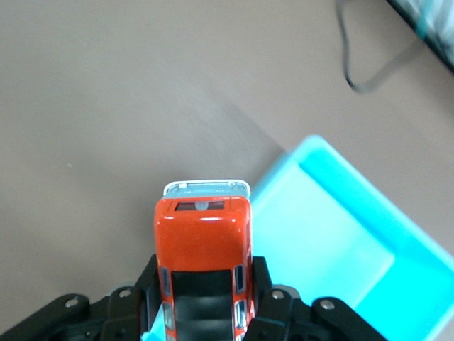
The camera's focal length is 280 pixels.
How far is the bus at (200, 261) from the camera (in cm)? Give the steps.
True size ≈ 4.6 cm
Opposite edges: (157, 264), (251, 258)
Size in pixels = √((251 - 157)² + (264 - 258)²) = 94 px
Distance = focal length × true size / size in pixels = 280 × 4.6 / 94 = 13.7 cm
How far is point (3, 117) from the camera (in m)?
0.34
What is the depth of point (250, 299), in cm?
13.7
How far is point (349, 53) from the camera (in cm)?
38.1
